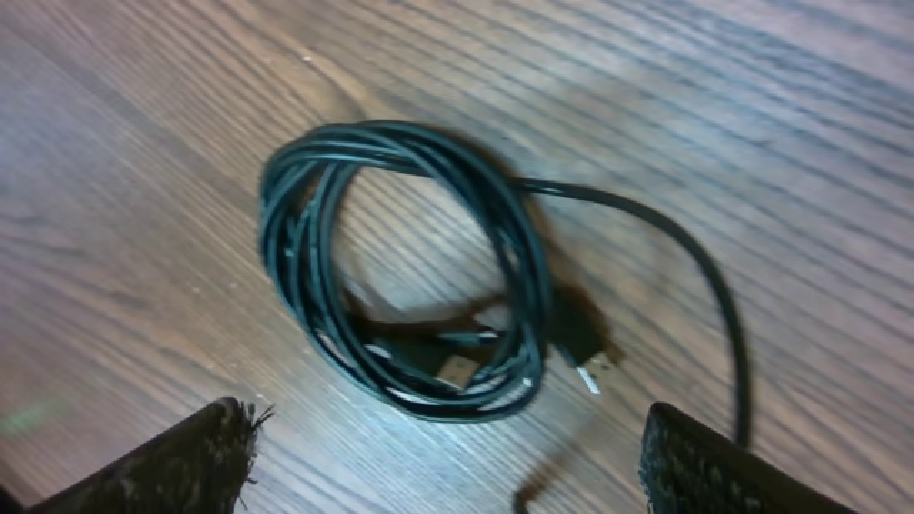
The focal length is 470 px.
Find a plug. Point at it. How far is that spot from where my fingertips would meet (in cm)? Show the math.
Where the fingertips would meet: at (451, 424), depth ≈ 9.5 cm
Plug: at (576, 327), depth ≈ 18.1 cm
Forward = object depth - fingertip depth = 18.1 - 9.5 = 8.6 cm
Right of the fingertips ≈ 4.8 cm
Down from the fingertips ≈ -0.6 cm
Distance = √(forward² + right² + down²) = √(8.6² + 4.8² + (-0.6)²) = 9.9 cm
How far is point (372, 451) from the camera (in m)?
0.23
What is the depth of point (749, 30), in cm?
15.4
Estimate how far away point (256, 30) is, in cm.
20.4
